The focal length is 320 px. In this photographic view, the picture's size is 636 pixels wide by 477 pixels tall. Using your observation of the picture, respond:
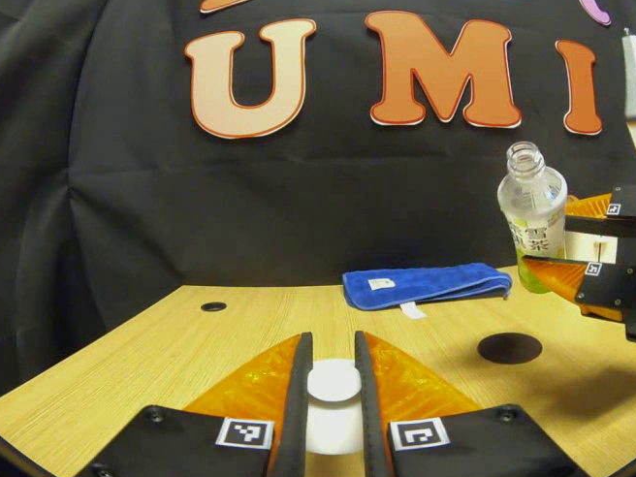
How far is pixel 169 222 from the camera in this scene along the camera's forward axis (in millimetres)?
714

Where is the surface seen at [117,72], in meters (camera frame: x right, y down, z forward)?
(-0.536, -0.469, 0.572)

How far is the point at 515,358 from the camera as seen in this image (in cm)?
34.1

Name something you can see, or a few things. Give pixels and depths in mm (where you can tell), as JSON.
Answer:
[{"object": "folded blue cloth", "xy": [426, 284], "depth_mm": 634}, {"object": "round black coaster", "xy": [510, 348], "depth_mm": 370}, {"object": "bottle", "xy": [532, 214]}, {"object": "wooden table", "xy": [145, 374], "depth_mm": 351}, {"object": "white teacup lid", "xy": [334, 393], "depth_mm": 101}]

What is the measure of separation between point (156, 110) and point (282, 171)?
1.221ft

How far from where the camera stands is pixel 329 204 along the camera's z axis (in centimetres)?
69.6

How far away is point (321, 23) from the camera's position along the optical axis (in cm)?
55.3

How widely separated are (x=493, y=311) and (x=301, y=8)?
0.87 m

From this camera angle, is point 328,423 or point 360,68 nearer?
point 328,423

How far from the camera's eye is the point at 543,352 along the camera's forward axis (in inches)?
13.02

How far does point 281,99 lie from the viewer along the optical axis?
623 mm

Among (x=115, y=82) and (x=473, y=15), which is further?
(x=115, y=82)

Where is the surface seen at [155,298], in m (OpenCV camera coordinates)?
(-0.452, 0.200, 0.772)

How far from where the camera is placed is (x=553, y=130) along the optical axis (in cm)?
53.6

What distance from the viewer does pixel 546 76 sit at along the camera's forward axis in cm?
49.8

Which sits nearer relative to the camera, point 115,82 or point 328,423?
point 328,423

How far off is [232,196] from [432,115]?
510mm

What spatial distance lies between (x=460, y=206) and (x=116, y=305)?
3.162ft
